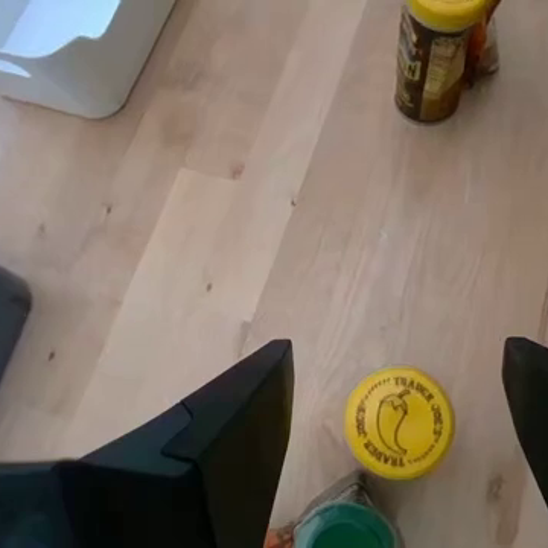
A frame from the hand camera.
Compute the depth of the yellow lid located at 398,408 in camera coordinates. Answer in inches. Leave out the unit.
8.4
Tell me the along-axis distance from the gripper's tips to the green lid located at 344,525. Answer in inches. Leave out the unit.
2.3
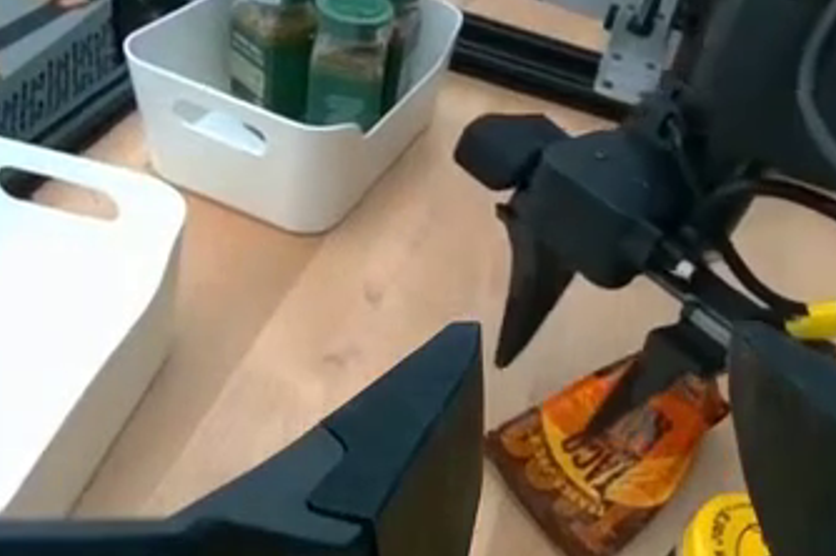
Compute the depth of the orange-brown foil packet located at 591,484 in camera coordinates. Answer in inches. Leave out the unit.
14.4
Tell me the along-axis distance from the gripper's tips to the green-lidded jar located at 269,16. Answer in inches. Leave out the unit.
15.5
